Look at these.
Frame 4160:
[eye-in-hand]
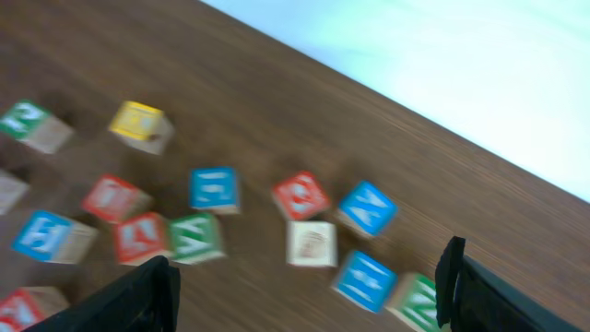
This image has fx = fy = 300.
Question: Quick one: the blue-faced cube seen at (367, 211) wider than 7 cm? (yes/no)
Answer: No.

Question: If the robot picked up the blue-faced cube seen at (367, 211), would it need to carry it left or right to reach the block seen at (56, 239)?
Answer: Left.

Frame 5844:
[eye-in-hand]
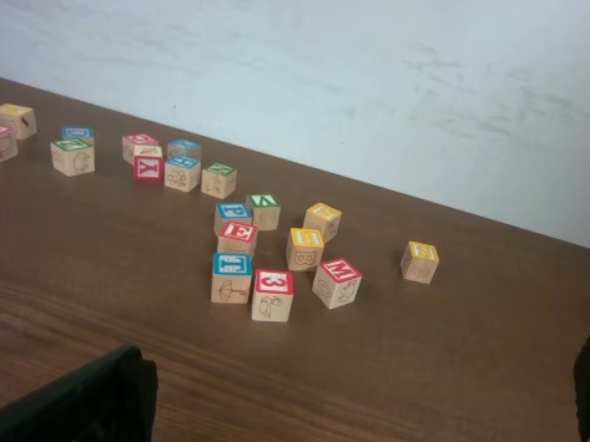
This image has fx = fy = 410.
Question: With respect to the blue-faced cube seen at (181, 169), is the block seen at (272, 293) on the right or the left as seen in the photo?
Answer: Right.

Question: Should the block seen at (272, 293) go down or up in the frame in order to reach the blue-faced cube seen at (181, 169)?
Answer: Up.

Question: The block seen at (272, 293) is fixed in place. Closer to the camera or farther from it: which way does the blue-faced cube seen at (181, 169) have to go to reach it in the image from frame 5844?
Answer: Closer.

